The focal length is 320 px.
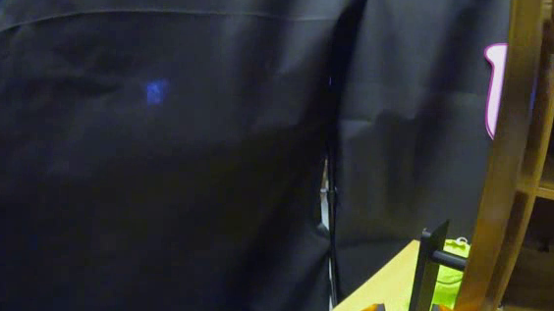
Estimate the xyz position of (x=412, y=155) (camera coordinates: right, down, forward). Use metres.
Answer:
(0.306, -0.001, 0.668)

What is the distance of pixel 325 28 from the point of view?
52.7 centimetres

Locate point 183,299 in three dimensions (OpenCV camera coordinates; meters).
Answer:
(-0.222, 0.312, 0.567)

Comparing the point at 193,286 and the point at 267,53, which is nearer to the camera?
the point at 267,53

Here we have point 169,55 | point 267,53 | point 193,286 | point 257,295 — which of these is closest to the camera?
point 169,55

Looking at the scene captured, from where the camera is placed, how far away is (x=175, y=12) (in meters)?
0.38

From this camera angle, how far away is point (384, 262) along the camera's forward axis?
76.9cm

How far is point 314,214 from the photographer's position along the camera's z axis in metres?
0.74

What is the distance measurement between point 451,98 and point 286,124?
371 mm

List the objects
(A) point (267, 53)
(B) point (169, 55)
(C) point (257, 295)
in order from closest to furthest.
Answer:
(B) point (169, 55) < (A) point (267, 53) < (C) point (257, 295)

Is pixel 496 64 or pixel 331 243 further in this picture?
pixel 331 243

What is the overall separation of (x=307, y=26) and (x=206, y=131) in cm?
25.7

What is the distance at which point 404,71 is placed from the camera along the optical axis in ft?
2.02

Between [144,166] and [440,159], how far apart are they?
1.985 ft

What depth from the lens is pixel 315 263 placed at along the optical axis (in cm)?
76.6

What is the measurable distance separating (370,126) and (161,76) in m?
0.45

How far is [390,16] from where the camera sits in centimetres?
59.6

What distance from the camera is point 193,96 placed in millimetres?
437

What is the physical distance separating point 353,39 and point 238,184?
405 millimetres

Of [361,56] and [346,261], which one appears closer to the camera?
[361,56]

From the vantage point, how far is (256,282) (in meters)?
0.70

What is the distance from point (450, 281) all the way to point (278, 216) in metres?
0.37

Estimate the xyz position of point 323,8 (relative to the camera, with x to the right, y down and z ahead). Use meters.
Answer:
(0.060, -0.302, 0.517)
